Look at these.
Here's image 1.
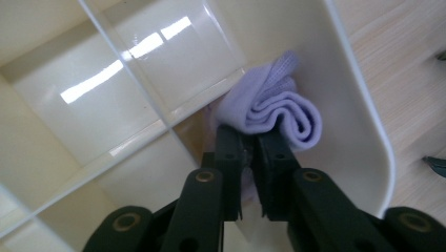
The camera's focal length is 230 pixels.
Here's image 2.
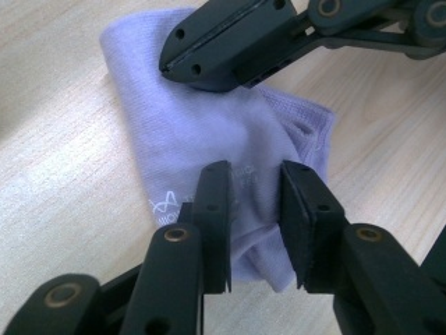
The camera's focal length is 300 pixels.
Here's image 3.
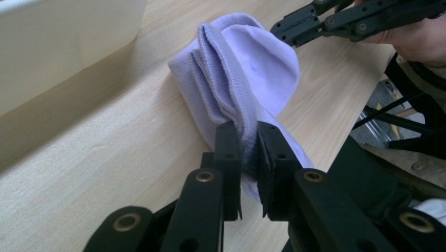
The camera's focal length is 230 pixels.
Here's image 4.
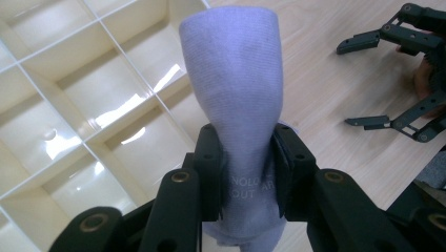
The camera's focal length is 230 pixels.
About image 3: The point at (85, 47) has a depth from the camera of five inches.
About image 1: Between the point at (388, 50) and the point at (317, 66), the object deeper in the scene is the point at (388, 50).
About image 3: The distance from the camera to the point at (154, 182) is six inches.
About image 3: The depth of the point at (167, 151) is six inches.
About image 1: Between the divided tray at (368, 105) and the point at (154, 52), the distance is four inches.
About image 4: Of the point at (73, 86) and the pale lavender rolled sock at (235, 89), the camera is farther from the point at (73, 86).
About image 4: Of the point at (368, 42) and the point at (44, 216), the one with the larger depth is the point at (368, 42).
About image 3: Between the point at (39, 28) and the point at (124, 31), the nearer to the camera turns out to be the point at (39, 28).
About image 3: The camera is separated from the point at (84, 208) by five inches.
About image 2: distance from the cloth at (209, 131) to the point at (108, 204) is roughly two inches
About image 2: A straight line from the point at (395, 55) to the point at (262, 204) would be five inches long.
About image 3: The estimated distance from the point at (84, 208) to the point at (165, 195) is two inches.
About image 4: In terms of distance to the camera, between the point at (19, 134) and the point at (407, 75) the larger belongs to the point at (407, 75).
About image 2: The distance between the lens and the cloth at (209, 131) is four inches.
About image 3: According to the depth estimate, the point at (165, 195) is six inches from the camera.
